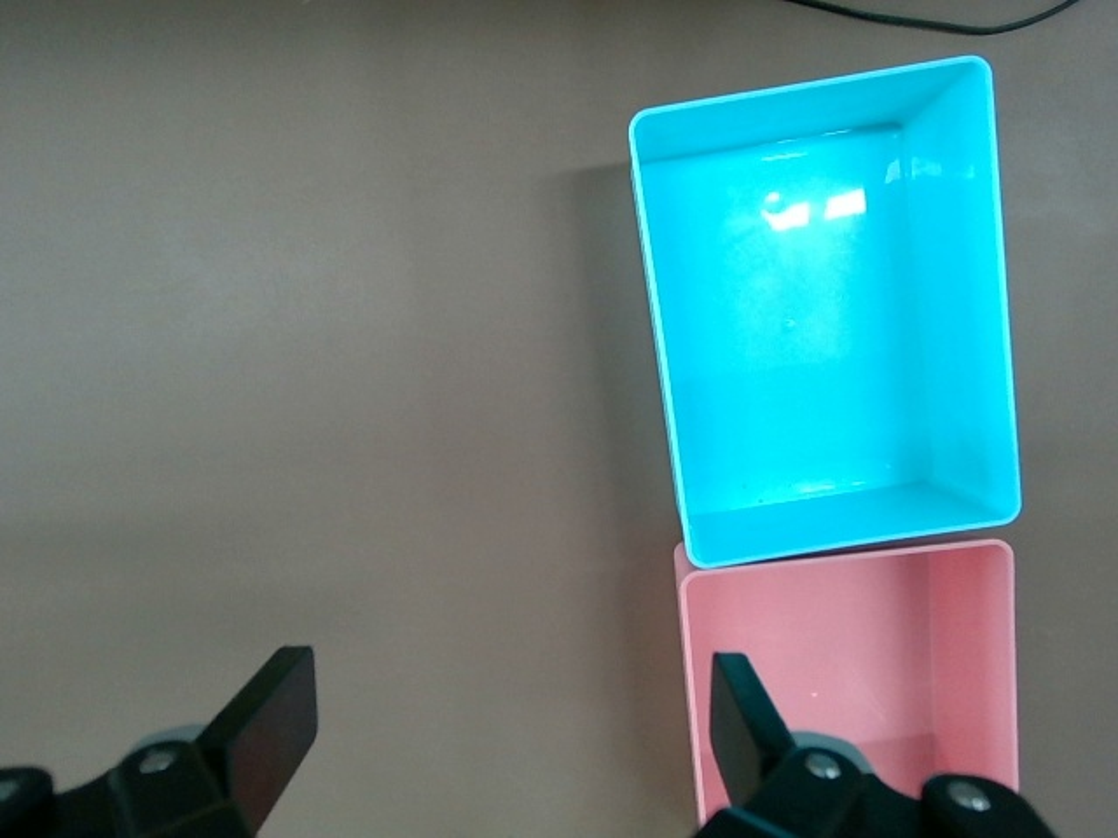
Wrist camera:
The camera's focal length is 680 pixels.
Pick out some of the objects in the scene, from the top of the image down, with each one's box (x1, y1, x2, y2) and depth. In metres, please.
1. blue plastic bin: [631, 58, 1020, 567], 0.559 m
2. pink plastic bin: [676, 541, 1018, 821], 0.593 m

